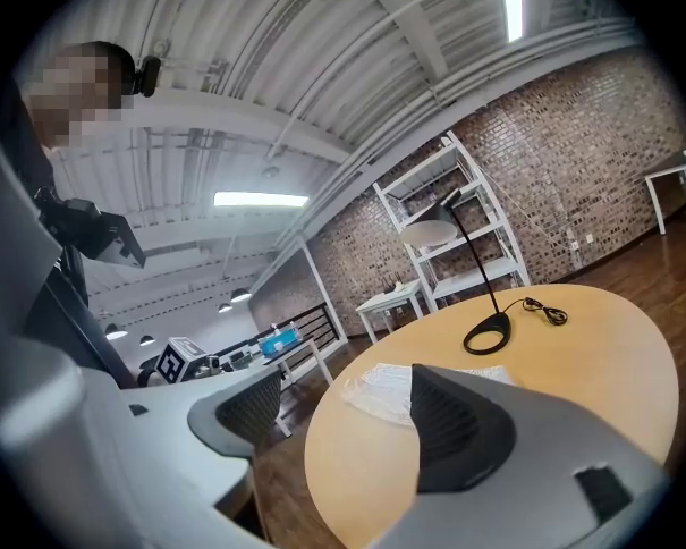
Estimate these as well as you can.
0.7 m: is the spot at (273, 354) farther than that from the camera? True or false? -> true
